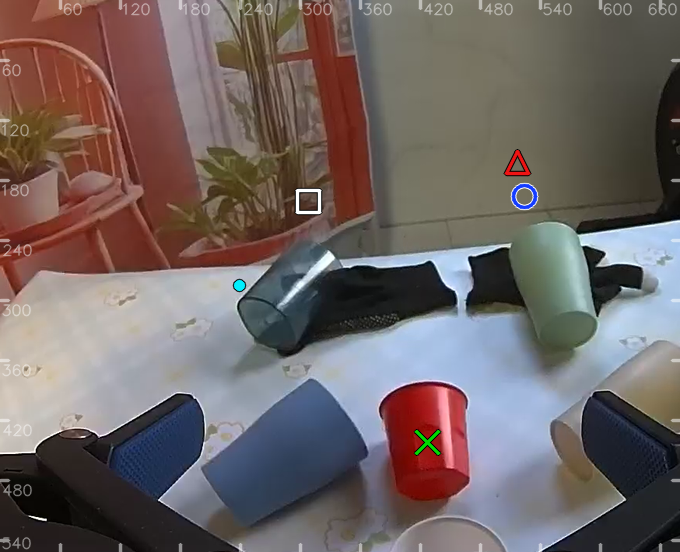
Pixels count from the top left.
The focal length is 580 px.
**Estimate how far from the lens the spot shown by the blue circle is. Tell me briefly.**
153.9 cm, roughly.

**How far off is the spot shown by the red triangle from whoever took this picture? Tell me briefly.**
About 148.7 cm from the camera.

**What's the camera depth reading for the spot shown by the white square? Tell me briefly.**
About 122.1 cm from the camera.

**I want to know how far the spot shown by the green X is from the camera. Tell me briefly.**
36.5 cm, roughly.

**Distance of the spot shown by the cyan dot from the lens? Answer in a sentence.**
The camera is 64.1 cm from the spot shown by the cyan dot.

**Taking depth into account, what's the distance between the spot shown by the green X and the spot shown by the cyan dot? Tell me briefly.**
Roughly 33.7 cm in a straight line.

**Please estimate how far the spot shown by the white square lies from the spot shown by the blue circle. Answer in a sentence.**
My estimate is 65.9 cm.

